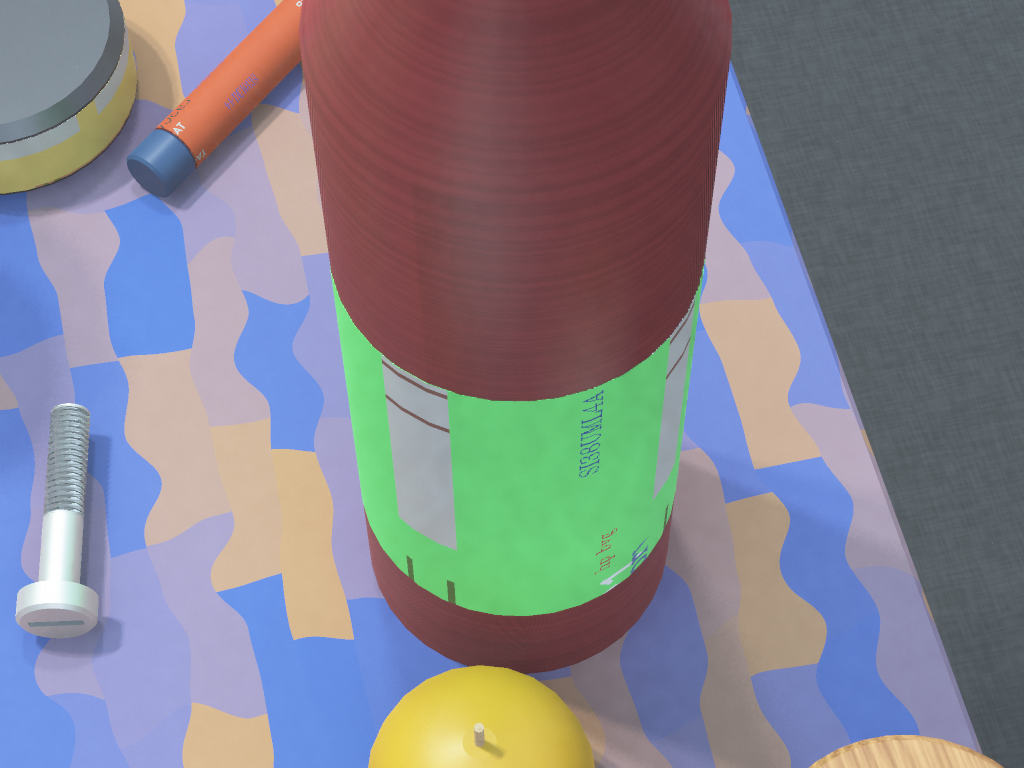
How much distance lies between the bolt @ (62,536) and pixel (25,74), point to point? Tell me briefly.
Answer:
About 15.6 centimeters.
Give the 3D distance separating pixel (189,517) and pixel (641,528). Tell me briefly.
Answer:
About 14.9 centimeters apart.
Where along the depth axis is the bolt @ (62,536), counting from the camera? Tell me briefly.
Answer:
The bolt @ (62,536) sits about 62.4 centimeters away.
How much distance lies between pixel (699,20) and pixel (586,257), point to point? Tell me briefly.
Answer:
The distance is about 5.3 centimeters.
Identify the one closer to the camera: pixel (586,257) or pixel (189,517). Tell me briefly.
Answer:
Pixel (586,257) is closest.
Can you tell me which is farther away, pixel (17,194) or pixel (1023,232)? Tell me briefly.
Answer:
Pixel (1023,232), it's more distant.
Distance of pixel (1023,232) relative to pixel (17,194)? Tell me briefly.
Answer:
Straight line: 111.7 centimeters.
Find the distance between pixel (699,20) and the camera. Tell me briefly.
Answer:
The depth is 42.6 centimeters.
